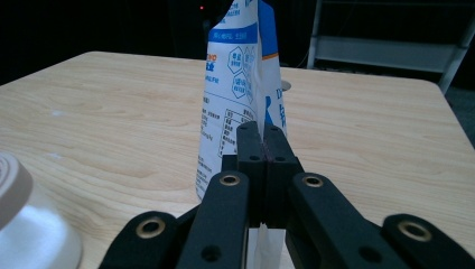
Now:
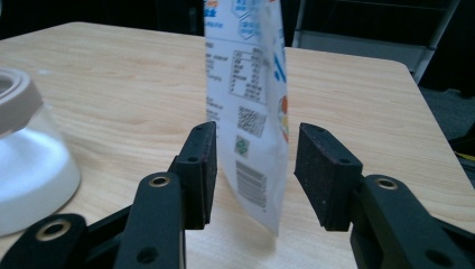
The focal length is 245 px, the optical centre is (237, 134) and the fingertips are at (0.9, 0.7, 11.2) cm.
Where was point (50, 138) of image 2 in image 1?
[49, 213]
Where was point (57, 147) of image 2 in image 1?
[56, 224]
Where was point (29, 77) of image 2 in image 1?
[17, 164]
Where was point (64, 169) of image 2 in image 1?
[61, 254]
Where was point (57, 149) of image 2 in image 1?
[55, 227]
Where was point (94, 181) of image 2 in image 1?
[96, 255]
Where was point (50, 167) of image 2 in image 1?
[47, 254]
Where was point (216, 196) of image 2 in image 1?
out of view
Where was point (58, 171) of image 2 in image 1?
[54, 258]
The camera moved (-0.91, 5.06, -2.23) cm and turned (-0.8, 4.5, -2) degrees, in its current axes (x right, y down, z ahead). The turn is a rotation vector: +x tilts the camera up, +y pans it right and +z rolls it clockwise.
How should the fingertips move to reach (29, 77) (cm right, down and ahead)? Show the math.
Same point in image 1: (17, 164)
Lens distortion: small
Without the rotation = (17, 164) rotated by (0.8, -4.5, 2) degrees = (-21, 154)
Disparity in y = 154 - 77 = 77 px
Pixels from centre = 154 - 134 = 20 px
Depth = (focal length * move down - pixels from centre * move ahead) / disparity = (245 * 5.06 - 20 * (-2.23)) / 77 = (1239.7 - (-44.6)) / 77 = 1284.3 / 77 = 16.7 cm
Right of the camera = (x - centre x) * depth / focal length = (29 - 237) * 16.7 / 245 = -14.2 cm
Down from the camera = (y - centre y) * depth / focal length = (77 - 134) * 16.7 / 245 = -3.9 cm
Offset = (right, down, depth) - fingertips = (-14.2, -3.9, 16.7) - (0.9, 0.7, 11.2) = (-15.1, -4.6, 5.5) cm
Between the fingers? no
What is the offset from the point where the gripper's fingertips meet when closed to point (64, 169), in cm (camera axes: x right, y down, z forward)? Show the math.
Same point in image 1: (61, 254)
Lens distortion: small
Without the rotation = (61, 254) rotated by (0.8, -4.5, 2) degrees = (27, 250)
Disparity in y = 250 - 169 = 81 px
Pixels from centre = 250 - 134 = 116 px
Depth = (focal length * move down - pixels from centre * move ahead) / disparity = (245 * 5.06 - 116 * (-2.23)) / 81 = (1239.7 - (-258.68)) / 81 = 1498.38 / 81 = 18.5 cm
Right of the camera = (x - centre x) * depth / focal length = (64 - 237) * 18.5 / 245 = -13.1 cm
Down from the camera = (y - centre y) * depth / focal length = (169 - 134) * 18.5 / 245 = 2.6 cm
Offset = (right, down, depth) - fingertips = (-13.1, 2.6, 18.5) - (0.9, 0.7, 11.2) = (-14.0, 1.9, 7.3) cm
Between the fingers? no
